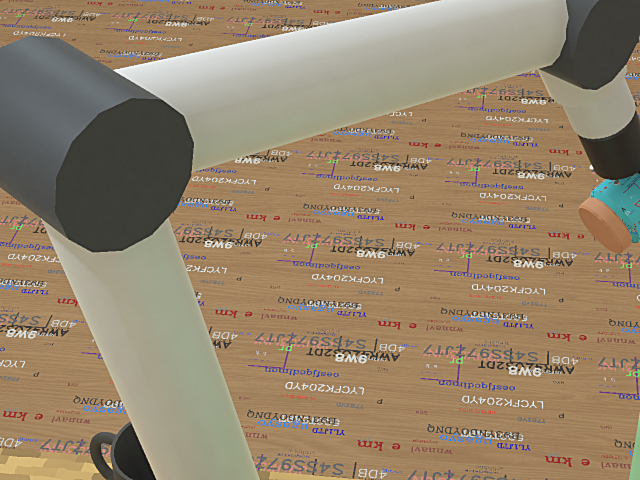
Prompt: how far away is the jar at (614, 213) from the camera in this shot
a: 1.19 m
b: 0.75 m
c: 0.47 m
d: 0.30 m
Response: a: 1.19 m

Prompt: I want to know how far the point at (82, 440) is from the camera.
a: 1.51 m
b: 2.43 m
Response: b: 2.43 m

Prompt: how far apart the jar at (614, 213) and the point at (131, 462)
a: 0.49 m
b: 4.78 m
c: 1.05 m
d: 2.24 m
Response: a: 0.49 m

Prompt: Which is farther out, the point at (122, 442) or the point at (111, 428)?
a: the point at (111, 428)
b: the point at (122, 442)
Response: a: the point at (111, 428)

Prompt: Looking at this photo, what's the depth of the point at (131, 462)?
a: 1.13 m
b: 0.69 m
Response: a: 1.13 m

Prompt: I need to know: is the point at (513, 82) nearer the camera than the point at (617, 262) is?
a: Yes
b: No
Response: b: No

